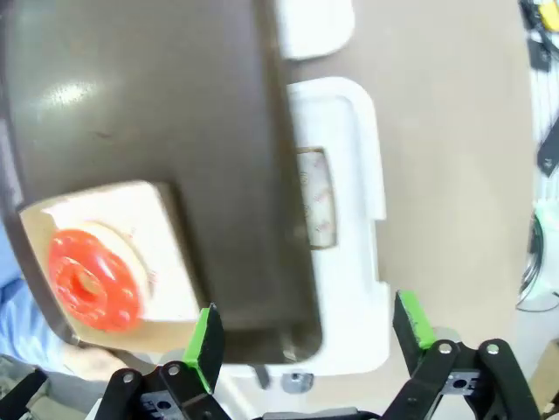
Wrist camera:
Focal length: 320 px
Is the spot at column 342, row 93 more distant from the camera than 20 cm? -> yes
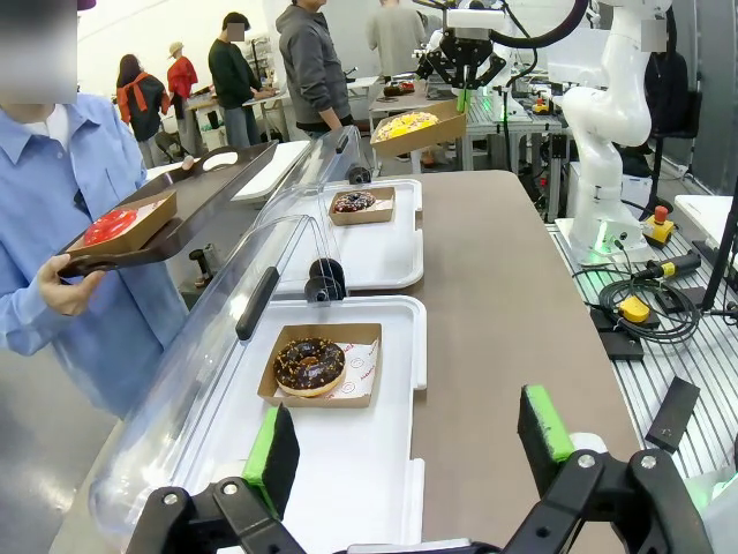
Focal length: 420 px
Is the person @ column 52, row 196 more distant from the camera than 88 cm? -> no
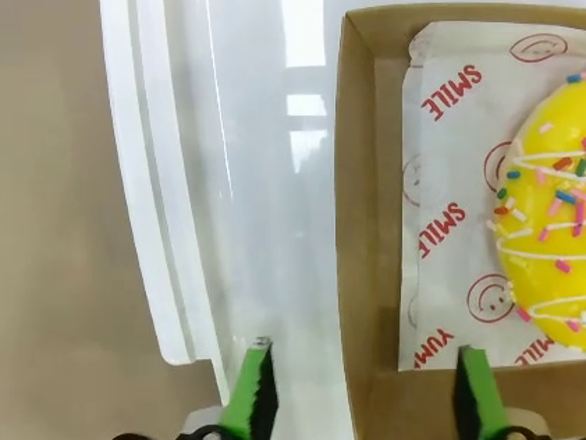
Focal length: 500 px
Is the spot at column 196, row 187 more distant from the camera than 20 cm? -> no
